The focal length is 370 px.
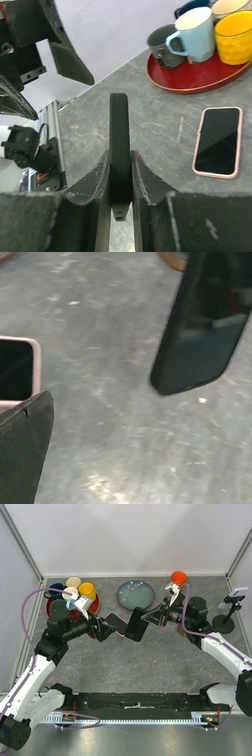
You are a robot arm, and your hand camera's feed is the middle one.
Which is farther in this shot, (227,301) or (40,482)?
(40,482)

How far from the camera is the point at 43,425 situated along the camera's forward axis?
141 mm

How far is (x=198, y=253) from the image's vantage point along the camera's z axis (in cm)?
19.2

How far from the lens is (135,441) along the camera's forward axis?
1.372 feet

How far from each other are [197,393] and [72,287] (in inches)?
8.24

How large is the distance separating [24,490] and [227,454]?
36.3cm

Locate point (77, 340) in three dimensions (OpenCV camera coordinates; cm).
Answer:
(-5.7, -4.5, 44.4)

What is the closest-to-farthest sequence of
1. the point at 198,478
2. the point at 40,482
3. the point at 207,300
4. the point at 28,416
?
the point at 28,416
the point at 207,300
the point at 40,482
the point at 198,478

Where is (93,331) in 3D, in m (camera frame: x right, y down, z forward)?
(-0.040, -0.058, 0.456)

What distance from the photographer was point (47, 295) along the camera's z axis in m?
0.455

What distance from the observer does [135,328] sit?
475 millimetres

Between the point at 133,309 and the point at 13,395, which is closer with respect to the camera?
the point at 13,395

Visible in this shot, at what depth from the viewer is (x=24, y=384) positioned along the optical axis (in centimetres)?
39.5

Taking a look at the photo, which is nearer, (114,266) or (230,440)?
(230,440)

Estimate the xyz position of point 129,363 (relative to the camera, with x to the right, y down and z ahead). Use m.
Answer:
(0.005, -0.018, 0.453)

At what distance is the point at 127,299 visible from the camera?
1.607ft

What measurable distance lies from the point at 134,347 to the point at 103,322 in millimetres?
50

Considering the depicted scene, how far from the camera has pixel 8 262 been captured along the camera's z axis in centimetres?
45.6

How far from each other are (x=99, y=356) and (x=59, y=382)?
59 mm

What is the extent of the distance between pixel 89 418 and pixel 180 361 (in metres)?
0.199

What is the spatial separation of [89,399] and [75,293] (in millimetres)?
141

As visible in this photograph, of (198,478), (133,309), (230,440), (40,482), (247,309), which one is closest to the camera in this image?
(247,309)

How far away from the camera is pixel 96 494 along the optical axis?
0.386m
